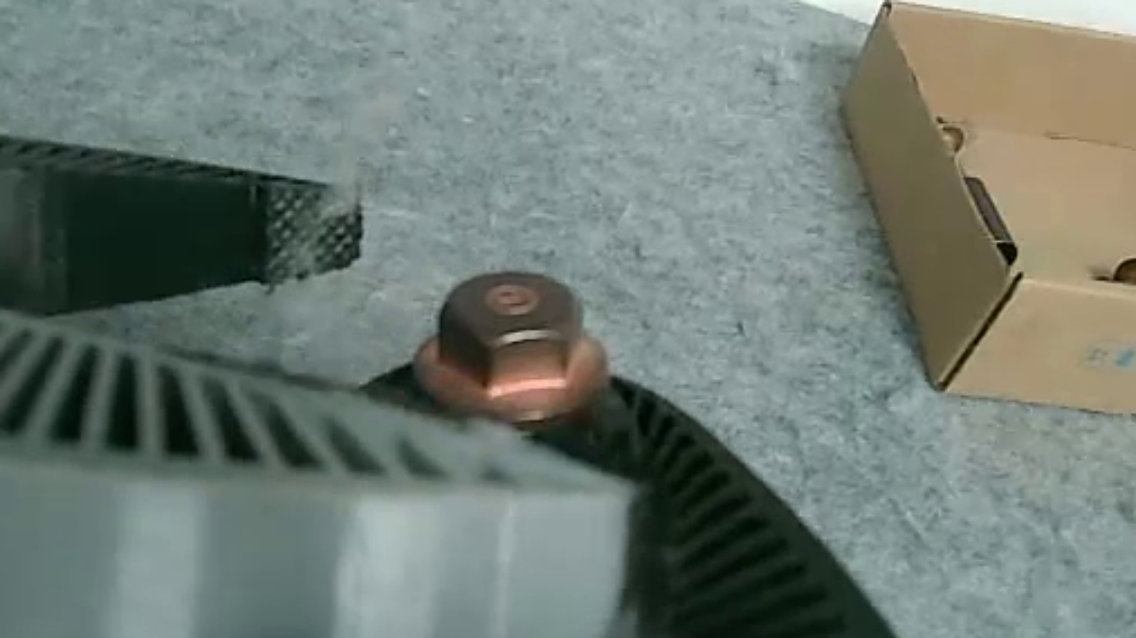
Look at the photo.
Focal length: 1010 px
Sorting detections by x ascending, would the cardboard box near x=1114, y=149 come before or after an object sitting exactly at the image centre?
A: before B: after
B
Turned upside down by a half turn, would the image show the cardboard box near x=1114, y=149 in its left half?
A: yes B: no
A
